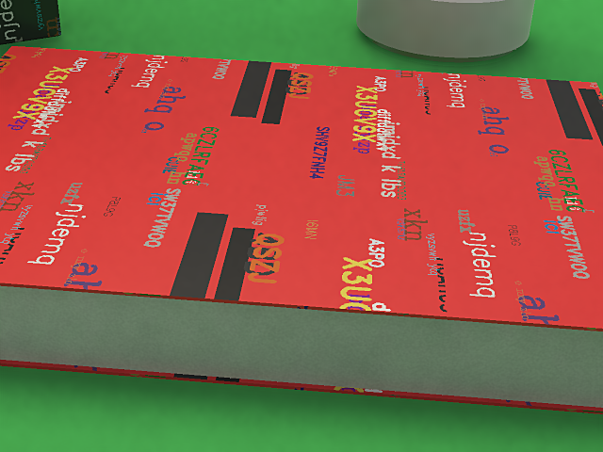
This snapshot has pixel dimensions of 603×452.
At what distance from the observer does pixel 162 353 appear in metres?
0.250

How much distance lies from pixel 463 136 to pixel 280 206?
80mm

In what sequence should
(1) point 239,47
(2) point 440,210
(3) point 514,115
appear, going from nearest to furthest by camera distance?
(2) point 440,210 < (3) point 514,115 < (1) point 239,47

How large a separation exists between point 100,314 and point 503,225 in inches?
4.61

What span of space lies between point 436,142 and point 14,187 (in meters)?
0.138

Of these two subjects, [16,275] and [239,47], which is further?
[239,47]

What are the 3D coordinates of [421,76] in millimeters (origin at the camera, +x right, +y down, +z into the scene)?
(47, -58, 364)

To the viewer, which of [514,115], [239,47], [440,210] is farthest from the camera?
[239,47]

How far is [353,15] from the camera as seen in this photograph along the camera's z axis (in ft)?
1.654

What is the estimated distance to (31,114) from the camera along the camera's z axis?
324mm

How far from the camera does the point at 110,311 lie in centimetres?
24.4

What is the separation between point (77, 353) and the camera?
0.828 feet

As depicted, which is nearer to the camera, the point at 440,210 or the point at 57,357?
the point at 57,357

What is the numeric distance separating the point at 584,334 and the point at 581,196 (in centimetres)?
6.6

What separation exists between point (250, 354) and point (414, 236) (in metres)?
0.058

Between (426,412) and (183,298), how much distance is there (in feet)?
0.231

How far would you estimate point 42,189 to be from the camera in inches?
11.04

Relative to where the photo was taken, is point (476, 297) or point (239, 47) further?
point (239, 47)

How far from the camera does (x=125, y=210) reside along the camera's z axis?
0.272m

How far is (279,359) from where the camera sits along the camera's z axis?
0.248 m

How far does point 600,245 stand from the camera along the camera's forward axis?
0.265m

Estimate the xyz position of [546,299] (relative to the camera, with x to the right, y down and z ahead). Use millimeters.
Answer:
(63, 19, 242)

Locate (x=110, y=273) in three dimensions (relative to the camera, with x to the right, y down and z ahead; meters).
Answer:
(-0.050, 0.012, 0.245)
